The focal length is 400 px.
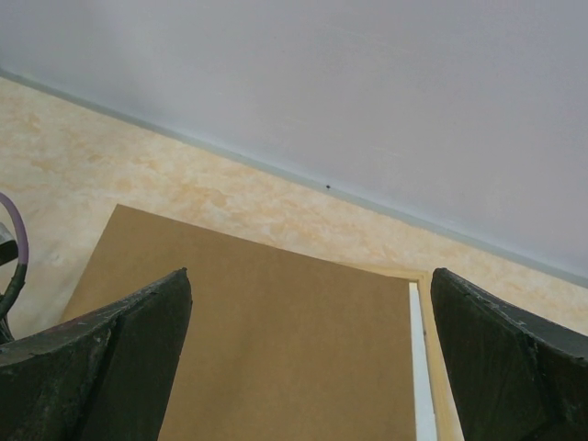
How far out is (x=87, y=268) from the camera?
0.511 meters

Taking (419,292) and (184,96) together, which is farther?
(184,96)

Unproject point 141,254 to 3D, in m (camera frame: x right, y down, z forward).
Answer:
(-0.197, 0.045, 0.529)

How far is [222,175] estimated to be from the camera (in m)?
0.630

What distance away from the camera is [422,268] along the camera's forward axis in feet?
1.841

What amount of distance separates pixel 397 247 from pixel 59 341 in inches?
21.04

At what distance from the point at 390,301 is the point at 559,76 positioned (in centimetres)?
32.9

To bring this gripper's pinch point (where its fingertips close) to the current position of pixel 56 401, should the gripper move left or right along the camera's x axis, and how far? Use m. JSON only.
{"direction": "left", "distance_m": 0.050}

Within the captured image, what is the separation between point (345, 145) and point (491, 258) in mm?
280

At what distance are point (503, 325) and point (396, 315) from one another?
17.46 inches

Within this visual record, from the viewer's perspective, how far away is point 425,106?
0.489 m

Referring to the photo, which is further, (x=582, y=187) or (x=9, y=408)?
(x=582, y=187)

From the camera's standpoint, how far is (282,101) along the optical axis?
0.567m

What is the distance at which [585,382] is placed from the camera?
0.061 m

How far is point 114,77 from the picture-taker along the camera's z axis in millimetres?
653

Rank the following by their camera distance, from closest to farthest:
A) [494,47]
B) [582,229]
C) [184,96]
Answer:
[494,47] → [582,229] → [184,96]

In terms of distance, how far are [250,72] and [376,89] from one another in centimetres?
17.6

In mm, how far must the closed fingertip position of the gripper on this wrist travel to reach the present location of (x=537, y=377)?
85

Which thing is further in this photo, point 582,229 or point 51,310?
point 582,229

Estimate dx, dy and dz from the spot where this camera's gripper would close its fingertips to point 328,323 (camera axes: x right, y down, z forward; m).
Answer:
(0.037, 0.108, 0.347)

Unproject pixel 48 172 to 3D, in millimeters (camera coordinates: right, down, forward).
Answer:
(-357, -70, 601)

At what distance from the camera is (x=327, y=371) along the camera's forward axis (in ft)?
1.510

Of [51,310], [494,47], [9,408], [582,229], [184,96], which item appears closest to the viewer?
[9,408]

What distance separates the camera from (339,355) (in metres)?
0.474

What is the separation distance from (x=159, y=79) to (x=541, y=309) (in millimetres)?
661

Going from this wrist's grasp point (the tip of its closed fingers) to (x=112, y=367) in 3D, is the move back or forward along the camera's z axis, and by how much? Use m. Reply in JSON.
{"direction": "back", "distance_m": 0.056}

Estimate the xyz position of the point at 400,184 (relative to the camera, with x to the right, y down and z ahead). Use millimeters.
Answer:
(162, -55, 595)
